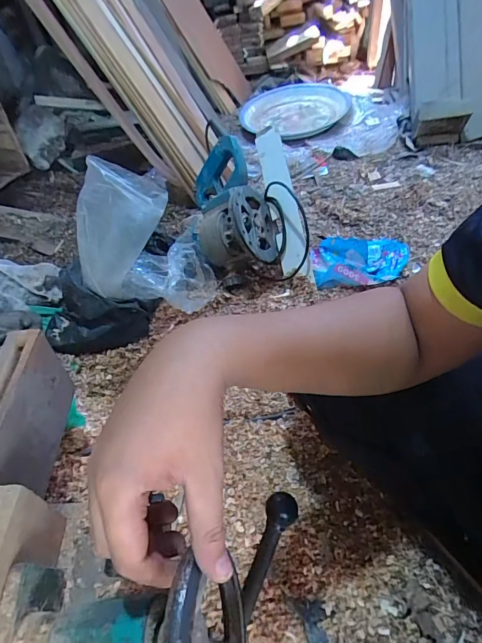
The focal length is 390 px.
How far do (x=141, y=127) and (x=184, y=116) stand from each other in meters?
0.11

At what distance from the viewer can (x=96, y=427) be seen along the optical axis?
0.55 m

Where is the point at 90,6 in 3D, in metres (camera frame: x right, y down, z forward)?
(-0.290, -0.606, 0.758)

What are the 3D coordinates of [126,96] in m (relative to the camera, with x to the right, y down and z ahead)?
(-0.258, -0.504, 0.885)

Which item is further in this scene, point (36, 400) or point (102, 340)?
point (102, 340)

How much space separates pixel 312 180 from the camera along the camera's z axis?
1189 millimetres

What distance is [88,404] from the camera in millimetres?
624

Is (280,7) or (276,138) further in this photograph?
(280,7)

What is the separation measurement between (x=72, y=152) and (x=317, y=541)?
133.3 centimetres

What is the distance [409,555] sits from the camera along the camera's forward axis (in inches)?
18.59

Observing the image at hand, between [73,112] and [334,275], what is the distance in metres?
1.12

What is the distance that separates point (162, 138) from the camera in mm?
953

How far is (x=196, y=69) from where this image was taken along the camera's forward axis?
4.241 ft

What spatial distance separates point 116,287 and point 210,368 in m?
0.46

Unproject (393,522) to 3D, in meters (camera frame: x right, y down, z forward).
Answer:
(0.193, 0.253, 0.498)

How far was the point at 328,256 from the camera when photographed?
847mm

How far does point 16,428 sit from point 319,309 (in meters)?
0.28

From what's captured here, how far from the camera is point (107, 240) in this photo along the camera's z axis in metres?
0.64

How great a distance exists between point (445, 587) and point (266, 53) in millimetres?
1932

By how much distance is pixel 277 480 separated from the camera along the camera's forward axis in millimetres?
543

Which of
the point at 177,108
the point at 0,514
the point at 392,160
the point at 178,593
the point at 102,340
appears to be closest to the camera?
the point at 178,593

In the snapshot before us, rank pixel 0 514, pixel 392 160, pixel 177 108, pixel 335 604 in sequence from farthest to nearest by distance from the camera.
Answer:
pixel 392 160 → pixel 177 108 → pixel 335 604 → pixel 0 514

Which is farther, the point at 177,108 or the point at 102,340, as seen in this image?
the point at 177,108
